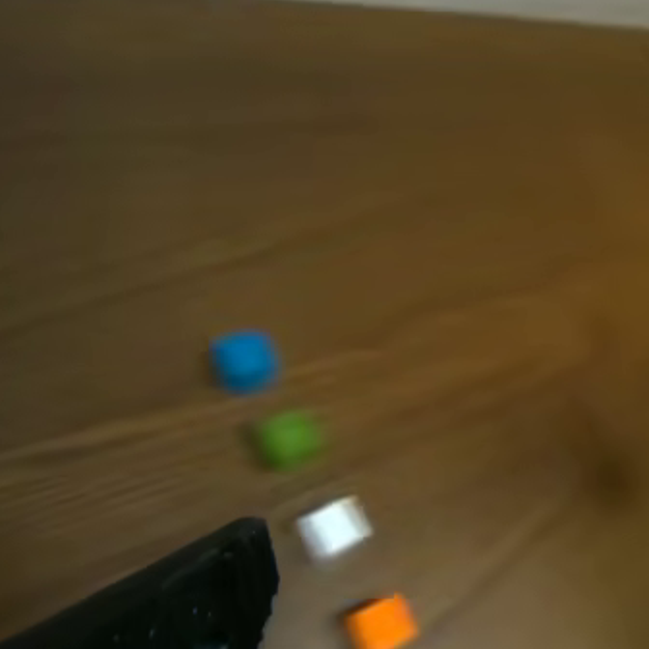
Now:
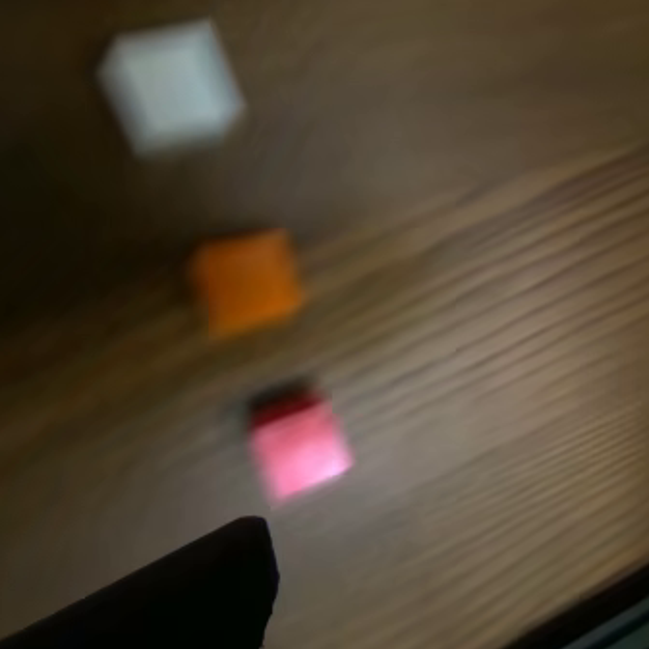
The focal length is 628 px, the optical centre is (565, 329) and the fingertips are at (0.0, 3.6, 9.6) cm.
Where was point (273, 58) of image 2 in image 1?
[380, 500]
